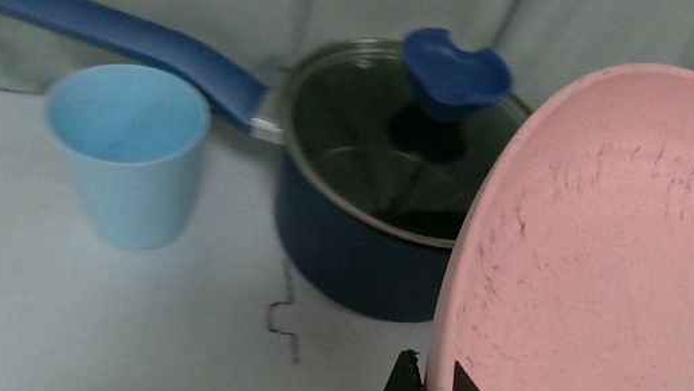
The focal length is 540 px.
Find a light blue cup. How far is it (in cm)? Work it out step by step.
Pixel: (129, 125)
Endpoints: (106, 66), (180, 232)
Size in the image = sqrt((180 - 106)^2 + (232 - 66)^2) = 182 px
Real size: about 10.1 cm
Distance = focal length * real size / size in the image = 540 * 10.1 / 182 = 30.0 cm
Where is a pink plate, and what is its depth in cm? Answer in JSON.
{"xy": [618, 304], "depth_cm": 14.8}
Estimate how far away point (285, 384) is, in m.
0.292
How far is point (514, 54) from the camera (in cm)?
36.7
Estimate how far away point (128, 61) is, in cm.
30.5
